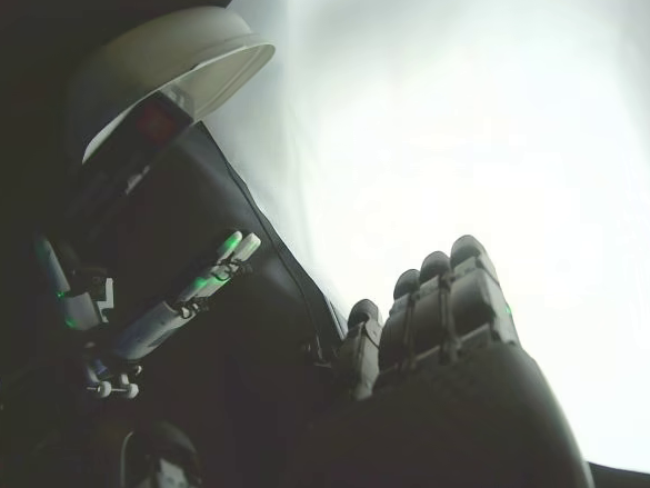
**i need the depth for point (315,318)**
573mm

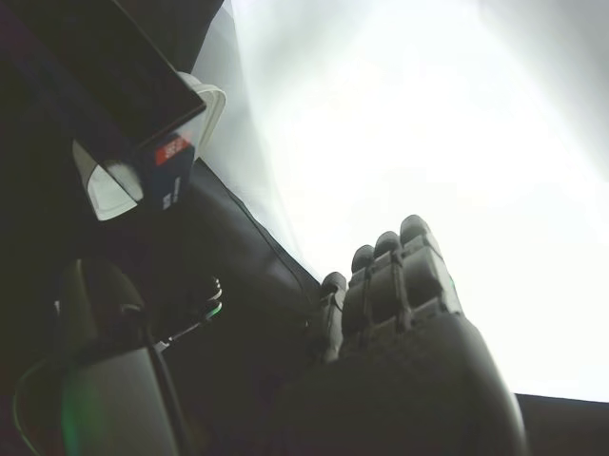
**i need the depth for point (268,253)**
593mm

